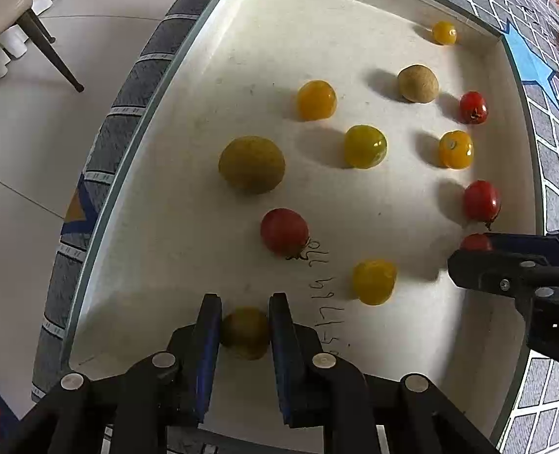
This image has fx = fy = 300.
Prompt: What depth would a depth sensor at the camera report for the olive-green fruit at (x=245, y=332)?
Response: Its depth is about 107 mm.

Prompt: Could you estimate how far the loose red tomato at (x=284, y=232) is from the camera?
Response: Depth: 120 mm.

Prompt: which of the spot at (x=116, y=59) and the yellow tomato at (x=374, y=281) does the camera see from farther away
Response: The spot at (x=116, y=59), I'd say.

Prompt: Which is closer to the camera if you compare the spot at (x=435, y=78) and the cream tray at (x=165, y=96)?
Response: It looks like the cream tray at (x=165, y=96) is nearer.

